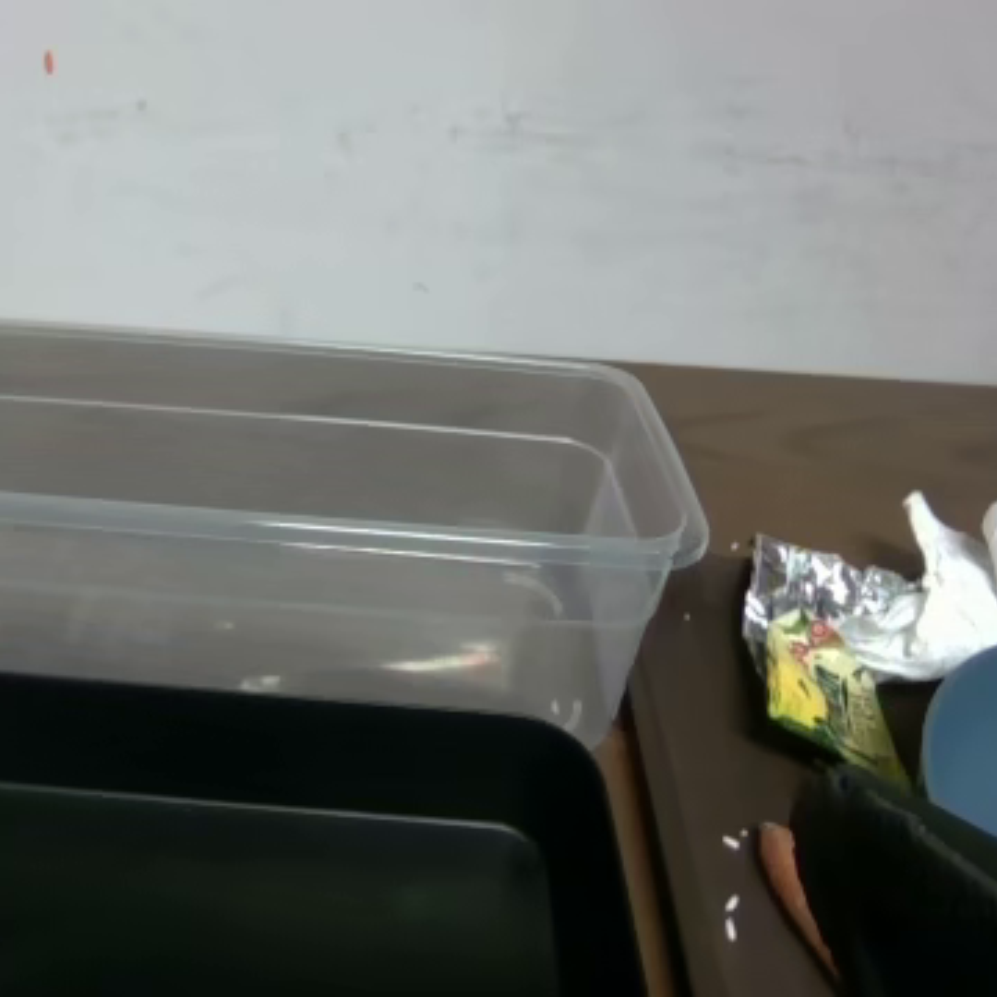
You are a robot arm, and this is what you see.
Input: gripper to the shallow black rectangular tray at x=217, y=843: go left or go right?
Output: left
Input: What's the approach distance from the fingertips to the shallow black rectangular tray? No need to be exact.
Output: 131 mm
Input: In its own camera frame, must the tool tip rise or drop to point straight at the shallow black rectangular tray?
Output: down
